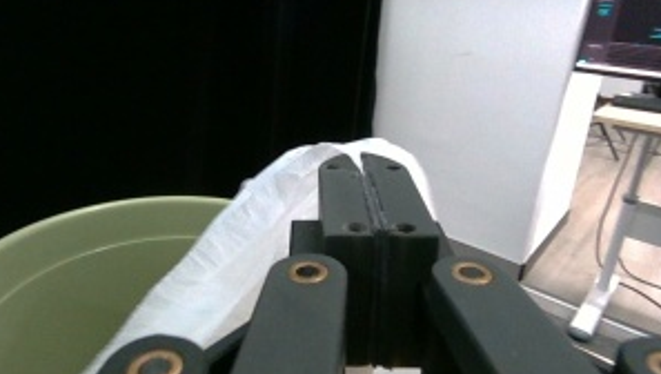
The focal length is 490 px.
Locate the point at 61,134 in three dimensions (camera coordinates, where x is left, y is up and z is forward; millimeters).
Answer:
(714, 139, 1253)

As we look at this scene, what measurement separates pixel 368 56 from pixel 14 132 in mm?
1222

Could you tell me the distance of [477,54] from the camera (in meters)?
1.800

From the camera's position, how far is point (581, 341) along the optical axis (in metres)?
1.591

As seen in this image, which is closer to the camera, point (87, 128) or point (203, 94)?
point (87, 128)

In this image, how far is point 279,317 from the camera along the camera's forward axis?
0.200 feet

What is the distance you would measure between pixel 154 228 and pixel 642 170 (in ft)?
5.769

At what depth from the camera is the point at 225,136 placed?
1.719 m

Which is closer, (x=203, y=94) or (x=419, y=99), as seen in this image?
(x=203, y=94)

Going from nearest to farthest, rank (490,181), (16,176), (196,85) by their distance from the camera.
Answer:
1. (16,176)
2. (196,85)
3. (490,181)

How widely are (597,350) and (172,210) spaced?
1618mm

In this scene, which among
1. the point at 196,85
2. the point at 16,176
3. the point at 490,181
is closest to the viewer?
the point at 16,176

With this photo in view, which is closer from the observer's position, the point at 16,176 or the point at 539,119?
the point at 16,176

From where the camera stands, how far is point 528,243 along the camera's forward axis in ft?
6.223

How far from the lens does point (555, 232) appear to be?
7.496ft

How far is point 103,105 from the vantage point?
4.344ft

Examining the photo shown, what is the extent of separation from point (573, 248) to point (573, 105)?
2.269ft

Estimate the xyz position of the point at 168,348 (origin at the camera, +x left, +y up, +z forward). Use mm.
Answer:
(19, -19, 57)

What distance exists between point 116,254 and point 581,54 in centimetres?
172.8

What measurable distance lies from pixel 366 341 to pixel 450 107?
1.910 m

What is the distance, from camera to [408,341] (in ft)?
0.271

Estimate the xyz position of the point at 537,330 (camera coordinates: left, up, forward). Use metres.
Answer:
(-0.025, -0.017, 0.059)

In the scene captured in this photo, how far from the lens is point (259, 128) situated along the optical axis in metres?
1.708
